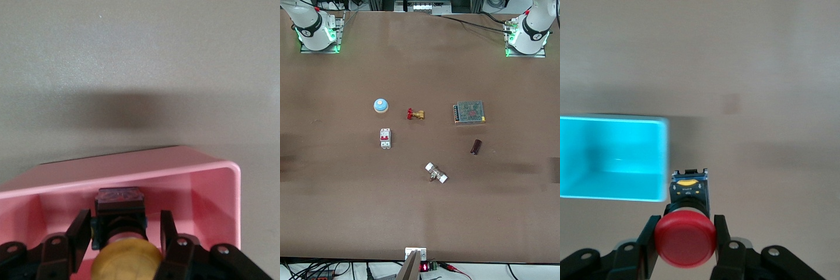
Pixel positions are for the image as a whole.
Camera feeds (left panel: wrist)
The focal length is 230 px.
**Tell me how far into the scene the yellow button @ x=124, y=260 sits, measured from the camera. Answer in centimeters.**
11.1

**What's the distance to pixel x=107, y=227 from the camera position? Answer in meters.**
0.139

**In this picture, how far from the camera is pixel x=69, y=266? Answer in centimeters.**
9.4

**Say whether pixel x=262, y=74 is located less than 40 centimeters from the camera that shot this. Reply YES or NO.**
YES.

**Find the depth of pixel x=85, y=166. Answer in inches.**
5.9

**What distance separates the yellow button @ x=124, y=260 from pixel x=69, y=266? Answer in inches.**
1.1

